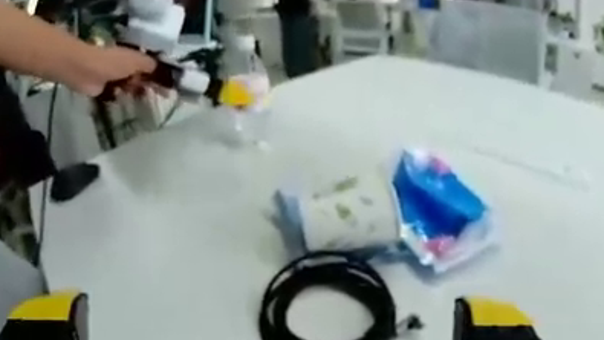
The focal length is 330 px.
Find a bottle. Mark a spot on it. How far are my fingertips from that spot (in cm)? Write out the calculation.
Where the fingertips would meet: pixel (291, 290), depth ~ 12.8 cm
Bottle: pixel (242, 63), depth ~ 47.6 cm
Forward = object depth - fingertip depth = 47.6 - 12.8 = 34.8 cm
Right of the fingertips ~ -4.5 cm
Down from the fingertips ~ -19.7 cm
Straight-line distance = sqrt(forward**2 + right**2 + down**2) = sqrt(34.8**2 + (-4.5)**2 + (-19.7)**2) = 40.2 cm
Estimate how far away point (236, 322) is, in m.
0.24
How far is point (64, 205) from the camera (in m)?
0.43
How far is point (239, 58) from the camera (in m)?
0.47
